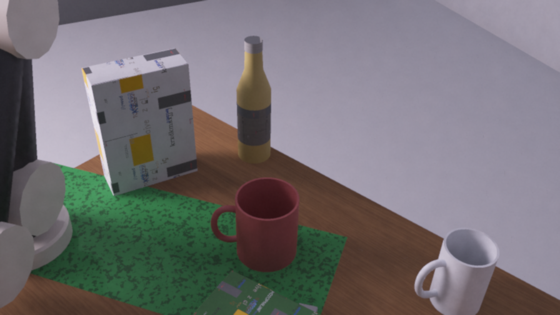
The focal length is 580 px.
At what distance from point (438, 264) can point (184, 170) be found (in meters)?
0.472

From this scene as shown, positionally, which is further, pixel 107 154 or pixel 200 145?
pixel 200 145

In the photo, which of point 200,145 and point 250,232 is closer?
point 250,232

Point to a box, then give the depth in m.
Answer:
(142, 119), 0.913 m

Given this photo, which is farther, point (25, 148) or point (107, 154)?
point (107, 154)

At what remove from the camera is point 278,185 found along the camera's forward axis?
2.814 ft

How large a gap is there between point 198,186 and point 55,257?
0.258 metres

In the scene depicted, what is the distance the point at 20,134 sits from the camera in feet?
2.524

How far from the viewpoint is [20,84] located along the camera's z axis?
0.742 meters

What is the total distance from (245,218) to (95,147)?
1.805 meters

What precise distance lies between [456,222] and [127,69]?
1.576 meters

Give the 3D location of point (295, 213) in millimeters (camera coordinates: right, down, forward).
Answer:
(22, 78, 809)

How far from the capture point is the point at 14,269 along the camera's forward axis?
2.427ft

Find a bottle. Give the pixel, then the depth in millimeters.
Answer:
(254, 105), 974 millimeters

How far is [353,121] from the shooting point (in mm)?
2636

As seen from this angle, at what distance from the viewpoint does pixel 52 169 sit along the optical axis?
823 mm

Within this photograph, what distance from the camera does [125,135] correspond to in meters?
0.915

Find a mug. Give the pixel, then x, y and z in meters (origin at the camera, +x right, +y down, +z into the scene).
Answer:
(459, 277), at (0.231, 0.155, 0.746)

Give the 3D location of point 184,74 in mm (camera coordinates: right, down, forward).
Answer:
(-149, -130, 904)

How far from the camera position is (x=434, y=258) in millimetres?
878
